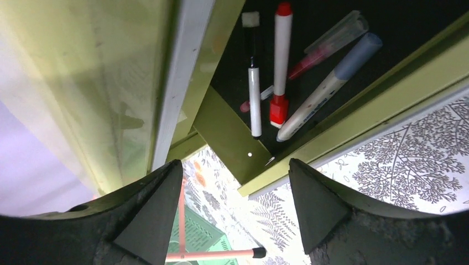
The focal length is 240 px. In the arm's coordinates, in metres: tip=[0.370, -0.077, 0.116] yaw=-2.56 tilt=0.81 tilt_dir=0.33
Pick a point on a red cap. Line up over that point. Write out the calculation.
Red cap: pixel (279, 103)
Spot straight below the gripper: (306, 113)
Error right in the picture: about -0.026 m
Error up in the picture: about -0.001 m
Picture right, in the arm's axes = (cos(yaw), sin(yaw)) = (cos(-2.56), sin(-2.56)) = (-0.836, -0.549)
Picture up, in the arm's axes = (-sin(yaw), cos(yaw)) = (0.549, -0.836)
Move = error right * picture right + error up * picture up = -0.026 * (-0.836, -0.549) + (-0.001) * (0.549, -0.836) = (0.021, 0.015) m
Goal = tip + move = (0.370, -0.077) + (0.021, 0.015) = (0.391, -0.062) m
Distance to move = sqrt(0.021^2 + 0.015^2) = 0.026 m
Already lined up (within 0.02 m)? 0.026 >= 0.02, so no
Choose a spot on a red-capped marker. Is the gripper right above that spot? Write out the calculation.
Red-capped marker: pixel (277, 121)
Spot straight below the gripper: (306, 113)
Error right in the picture: about -0.027 m
Error up in the picture: about -0.023 m
Picture right, in the arm's axes = (cos(yaw), sin(yaw)) = (cos(-2.56), sin(-2.56)) = (-0.836, -0.549)
Picture up, in the arm's axes = (-sin(yaw), cos(yaw)) = (0.549, -0.836)
Move = error right * picture right + error up * picture up = -0.027 * (-0.836, -0.549) + (-0.023) * (0.549, -0.836) = (0.010, 0.034) m
Goal = tip + move = (0.370, -0.077) + (0.010, 0.034) = (0.380, -0.043) m
Distance to move = sqrt(0.010^2 + 0.034^2) = 0.035 m
Lined up (within 0.02 m)? 0.035 >= 0.02, so no
